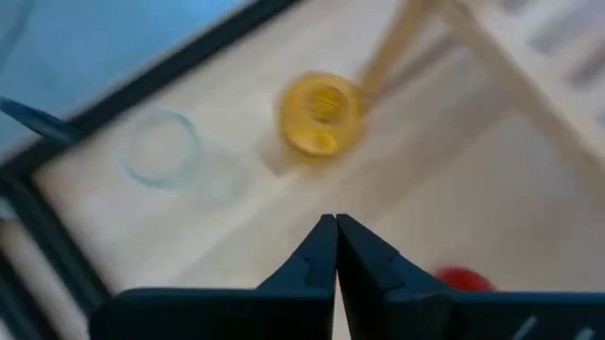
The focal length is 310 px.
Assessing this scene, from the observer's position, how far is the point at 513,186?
32.6 centimetres

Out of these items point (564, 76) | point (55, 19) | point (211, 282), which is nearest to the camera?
point (564, 76)

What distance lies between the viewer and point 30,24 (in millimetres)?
323

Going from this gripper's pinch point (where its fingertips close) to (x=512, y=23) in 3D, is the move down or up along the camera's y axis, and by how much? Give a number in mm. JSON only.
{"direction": "up", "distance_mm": 100}

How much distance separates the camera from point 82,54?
31.8cm

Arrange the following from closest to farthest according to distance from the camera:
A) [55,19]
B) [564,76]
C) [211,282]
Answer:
[564,76] < [211,282] < [55,19]

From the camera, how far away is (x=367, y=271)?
6.8 cm

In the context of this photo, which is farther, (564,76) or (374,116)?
(374,116)

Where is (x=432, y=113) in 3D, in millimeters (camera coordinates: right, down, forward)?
(138, -64, 332)

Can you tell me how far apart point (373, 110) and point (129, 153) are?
10.04 inches

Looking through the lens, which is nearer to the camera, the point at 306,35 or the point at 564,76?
the point at 564,76

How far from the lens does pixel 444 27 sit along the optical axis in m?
0.346

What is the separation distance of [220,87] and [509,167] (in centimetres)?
32.1

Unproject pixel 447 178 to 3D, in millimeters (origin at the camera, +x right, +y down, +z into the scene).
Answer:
(151, 5, 323)

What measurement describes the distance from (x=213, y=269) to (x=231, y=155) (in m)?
0.114

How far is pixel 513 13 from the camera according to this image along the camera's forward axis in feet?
0.538

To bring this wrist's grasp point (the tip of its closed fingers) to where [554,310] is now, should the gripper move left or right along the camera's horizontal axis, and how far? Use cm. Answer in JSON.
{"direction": "right", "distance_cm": 1.9}

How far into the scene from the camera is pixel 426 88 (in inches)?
13.19

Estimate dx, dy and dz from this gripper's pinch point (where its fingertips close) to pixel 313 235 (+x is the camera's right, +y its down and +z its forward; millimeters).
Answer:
(-8, -2, -24)

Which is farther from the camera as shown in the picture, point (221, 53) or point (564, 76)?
point (221, 53)

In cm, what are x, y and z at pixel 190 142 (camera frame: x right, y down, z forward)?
(-11.7, -3.1, 31.1)

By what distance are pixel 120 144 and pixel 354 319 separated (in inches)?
12.18

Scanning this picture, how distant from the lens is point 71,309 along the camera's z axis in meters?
0.284

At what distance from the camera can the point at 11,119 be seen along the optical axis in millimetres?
299

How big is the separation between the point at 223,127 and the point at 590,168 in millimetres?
285

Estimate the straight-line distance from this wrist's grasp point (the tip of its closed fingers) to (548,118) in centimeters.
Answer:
14.2

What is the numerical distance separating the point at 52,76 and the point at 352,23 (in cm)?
32.2
